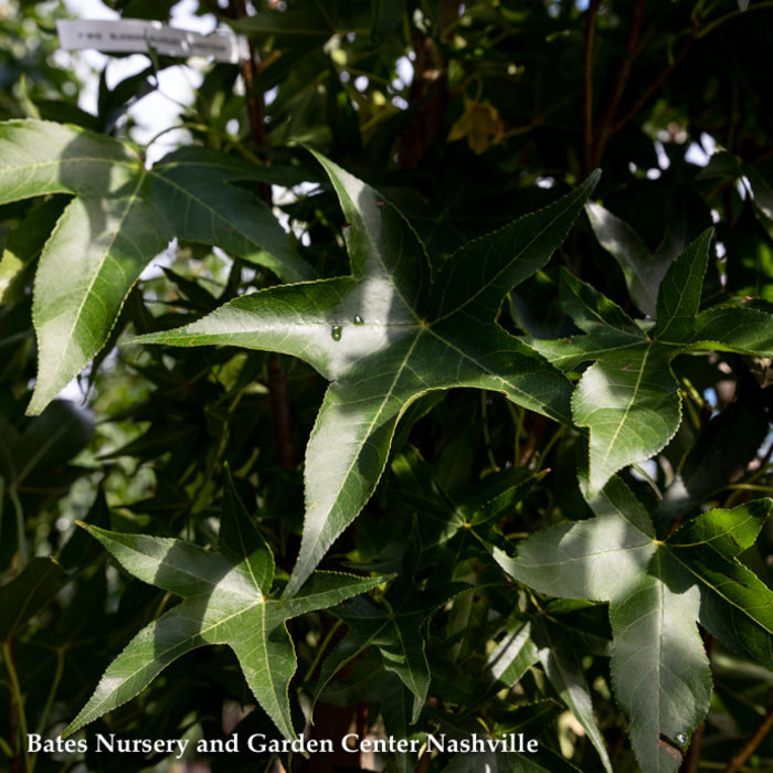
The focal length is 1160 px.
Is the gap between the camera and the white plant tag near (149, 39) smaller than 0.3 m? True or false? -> False
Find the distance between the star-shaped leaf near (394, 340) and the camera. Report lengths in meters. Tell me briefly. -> I'd estimate 0.380 m.
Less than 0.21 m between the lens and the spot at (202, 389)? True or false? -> False
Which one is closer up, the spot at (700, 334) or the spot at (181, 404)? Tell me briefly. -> The spot at (700, 334), by the look of it.
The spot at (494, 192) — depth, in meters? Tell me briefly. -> Close to 0.483 m.
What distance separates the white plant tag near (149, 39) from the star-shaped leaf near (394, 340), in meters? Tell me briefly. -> Around 0.184 m, point to point.
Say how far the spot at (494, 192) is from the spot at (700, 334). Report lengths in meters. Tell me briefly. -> Close to 0.149 m.
